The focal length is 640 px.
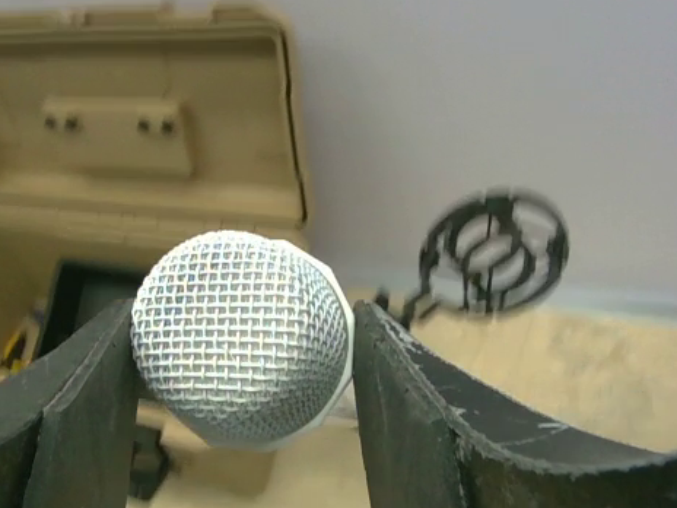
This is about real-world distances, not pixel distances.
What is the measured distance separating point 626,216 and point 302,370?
0.662 meters

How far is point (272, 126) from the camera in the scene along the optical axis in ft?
2.078

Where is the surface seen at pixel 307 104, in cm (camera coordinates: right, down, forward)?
(-3.6, -16.0, 67.4)

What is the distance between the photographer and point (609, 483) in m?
0.049

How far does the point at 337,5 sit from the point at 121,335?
52.9 centimetres

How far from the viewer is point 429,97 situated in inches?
25.25

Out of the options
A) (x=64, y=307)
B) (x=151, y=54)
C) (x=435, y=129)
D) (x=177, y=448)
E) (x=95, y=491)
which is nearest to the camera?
(x=95, y=491)

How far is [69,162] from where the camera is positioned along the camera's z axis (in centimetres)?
71.6

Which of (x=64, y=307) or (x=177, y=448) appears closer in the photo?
(x=177, y=448)

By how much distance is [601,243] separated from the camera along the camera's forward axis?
74.9cm

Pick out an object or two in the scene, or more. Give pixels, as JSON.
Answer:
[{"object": "ring mount", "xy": [493, 251]}]

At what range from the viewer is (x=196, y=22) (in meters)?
0.547

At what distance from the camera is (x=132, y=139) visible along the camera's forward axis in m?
0.665

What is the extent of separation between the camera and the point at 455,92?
63.3 centimetres

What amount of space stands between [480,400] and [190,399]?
2.47 inches

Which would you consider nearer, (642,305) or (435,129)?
(435,129)

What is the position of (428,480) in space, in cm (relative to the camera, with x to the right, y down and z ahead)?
(1.1, 3.0, 8.6)

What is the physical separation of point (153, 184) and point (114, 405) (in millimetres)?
642
